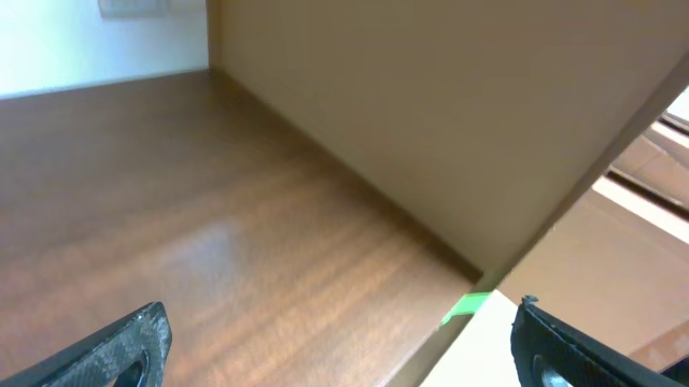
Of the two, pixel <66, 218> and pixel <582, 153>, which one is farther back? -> Pixel <66, 218>
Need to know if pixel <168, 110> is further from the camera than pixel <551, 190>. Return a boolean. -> True
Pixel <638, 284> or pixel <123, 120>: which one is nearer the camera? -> Pixel <123, 120>
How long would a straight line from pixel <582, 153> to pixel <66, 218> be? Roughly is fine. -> About 66cm
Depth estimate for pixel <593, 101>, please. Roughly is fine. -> About 36cm
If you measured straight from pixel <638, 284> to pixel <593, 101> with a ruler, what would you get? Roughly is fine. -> About 106cm
